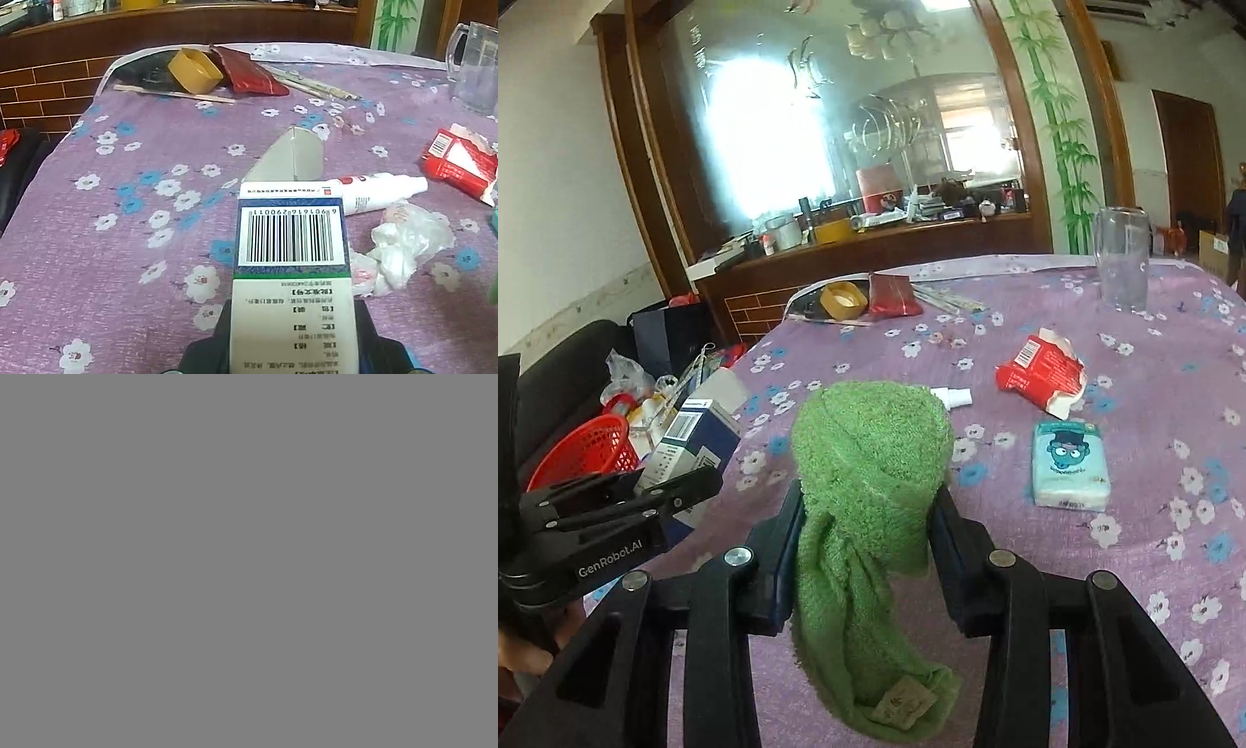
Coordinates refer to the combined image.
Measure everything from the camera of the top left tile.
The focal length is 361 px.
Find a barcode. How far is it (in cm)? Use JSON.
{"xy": [291, 235], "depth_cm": 11.1}
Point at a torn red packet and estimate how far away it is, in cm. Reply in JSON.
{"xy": [462, 165], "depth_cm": 35.5}
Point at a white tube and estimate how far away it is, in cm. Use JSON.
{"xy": [377, 192], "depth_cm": 28.7}
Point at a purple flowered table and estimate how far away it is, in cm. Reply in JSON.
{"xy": [110, 295], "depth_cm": 21.0}
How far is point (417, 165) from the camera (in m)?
0.37
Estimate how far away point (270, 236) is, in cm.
11.1
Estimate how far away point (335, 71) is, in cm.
61.8
